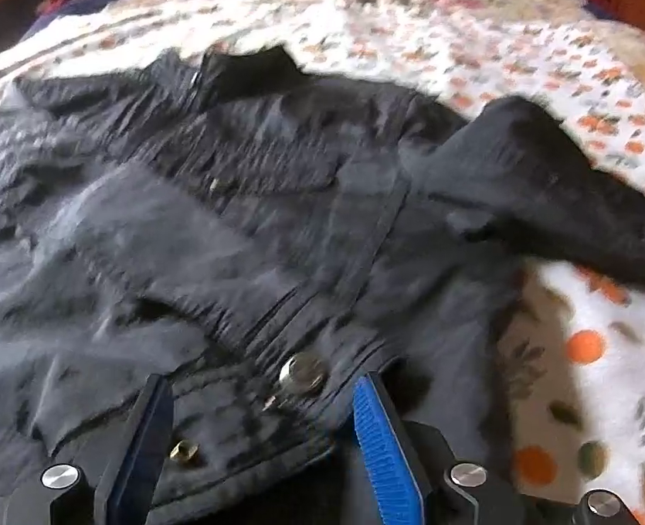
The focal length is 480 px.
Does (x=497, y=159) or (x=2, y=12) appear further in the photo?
(x=2, y=12)

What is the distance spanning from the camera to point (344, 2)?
0.87m

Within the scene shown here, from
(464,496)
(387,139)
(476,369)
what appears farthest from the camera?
(387,139)

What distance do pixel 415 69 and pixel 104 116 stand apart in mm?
361

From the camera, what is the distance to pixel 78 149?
336mm

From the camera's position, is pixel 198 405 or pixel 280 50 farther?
pixel 280 50

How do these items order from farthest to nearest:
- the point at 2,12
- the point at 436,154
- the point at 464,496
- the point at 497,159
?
1. the point at 2,12
2. the point at 436,154
3. the point at 497,159
4. the point at 464,496

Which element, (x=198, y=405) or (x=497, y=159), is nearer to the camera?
(x=198, y=405)

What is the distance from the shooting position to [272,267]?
0.694 ft

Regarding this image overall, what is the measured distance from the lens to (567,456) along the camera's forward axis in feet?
0.56

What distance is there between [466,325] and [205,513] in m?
0.13

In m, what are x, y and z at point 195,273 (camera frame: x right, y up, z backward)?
(-0.058, -0.005, -0.212)

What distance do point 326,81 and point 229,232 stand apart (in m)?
0.27

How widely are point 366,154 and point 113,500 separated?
296 millimetres

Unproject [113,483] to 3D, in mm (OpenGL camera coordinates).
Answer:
(-36, -39, -71)

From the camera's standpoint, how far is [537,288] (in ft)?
0.81

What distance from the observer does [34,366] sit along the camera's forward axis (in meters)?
0.15

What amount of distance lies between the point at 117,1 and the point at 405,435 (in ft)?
4.33

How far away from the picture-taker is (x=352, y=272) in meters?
0.23

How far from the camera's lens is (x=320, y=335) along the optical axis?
7.29 inches

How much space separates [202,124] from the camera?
379 millimetres

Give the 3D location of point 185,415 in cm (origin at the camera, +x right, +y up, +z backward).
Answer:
(-4.4, -5.0, -14.4)

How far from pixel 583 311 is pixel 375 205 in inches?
5.35
